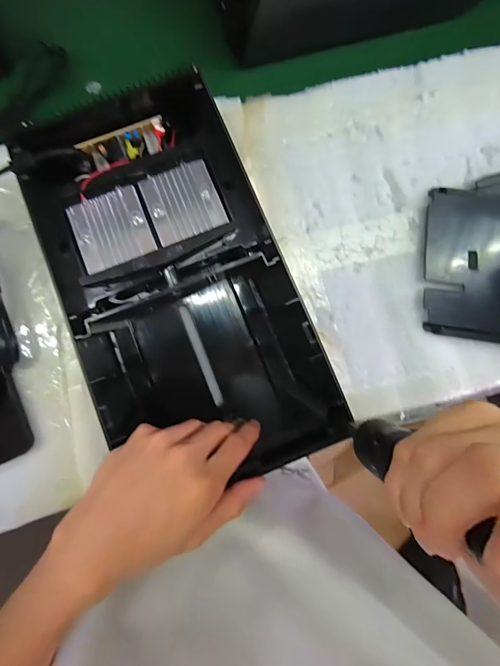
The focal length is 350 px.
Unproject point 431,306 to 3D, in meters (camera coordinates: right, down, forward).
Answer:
(0.213, -0.046, 0.469)

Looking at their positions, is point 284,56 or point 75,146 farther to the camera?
point 284,56

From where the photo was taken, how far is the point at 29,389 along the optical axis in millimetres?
397

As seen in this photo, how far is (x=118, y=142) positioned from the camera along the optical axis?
0.303 metres

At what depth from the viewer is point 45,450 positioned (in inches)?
16.06

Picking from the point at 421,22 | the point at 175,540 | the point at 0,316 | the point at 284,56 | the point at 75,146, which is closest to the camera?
the point at 175,540

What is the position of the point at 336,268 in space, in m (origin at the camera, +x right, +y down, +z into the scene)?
(0.105, -0.092, 0.458)

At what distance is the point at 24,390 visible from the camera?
39.6 centimetres

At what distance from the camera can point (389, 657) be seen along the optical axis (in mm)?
297

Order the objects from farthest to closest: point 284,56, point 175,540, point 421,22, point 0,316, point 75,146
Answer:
point 421,22, point 284,56, point 0,316, point 75,146, point 175,540

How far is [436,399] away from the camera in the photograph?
1.611 ft

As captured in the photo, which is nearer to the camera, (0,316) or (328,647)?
(328,647)

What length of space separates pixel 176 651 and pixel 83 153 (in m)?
0.426

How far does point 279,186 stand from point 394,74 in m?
0.223

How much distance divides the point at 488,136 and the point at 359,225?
221 millimetres

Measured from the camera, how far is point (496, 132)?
48.8cm

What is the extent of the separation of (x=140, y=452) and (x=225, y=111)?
0.402 metres

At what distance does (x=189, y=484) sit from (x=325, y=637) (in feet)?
0.502

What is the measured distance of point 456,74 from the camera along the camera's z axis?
455 mm

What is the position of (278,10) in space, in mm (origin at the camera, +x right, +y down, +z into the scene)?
(34, -363, 330)

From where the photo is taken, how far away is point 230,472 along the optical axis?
0.276m

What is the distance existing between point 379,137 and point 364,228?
4.93 inches

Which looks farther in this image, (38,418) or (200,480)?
(38,418)
